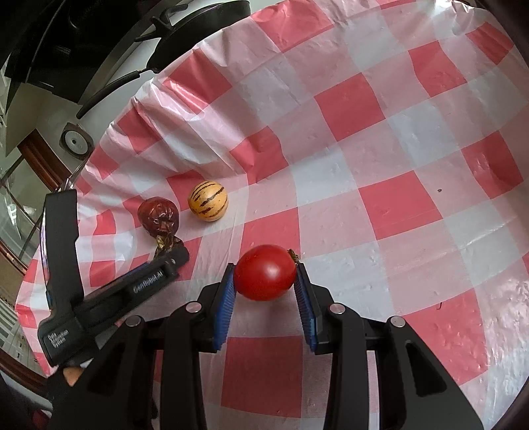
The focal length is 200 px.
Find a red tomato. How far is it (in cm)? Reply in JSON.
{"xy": [265, 272], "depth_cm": 10.0}
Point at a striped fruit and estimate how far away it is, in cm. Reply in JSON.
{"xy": [208, 200], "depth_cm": 20.5}
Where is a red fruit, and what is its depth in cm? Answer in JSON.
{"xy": [159, 215], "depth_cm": 23.2}
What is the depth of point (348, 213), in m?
0.150
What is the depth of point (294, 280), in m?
0.109
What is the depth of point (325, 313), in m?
0.074
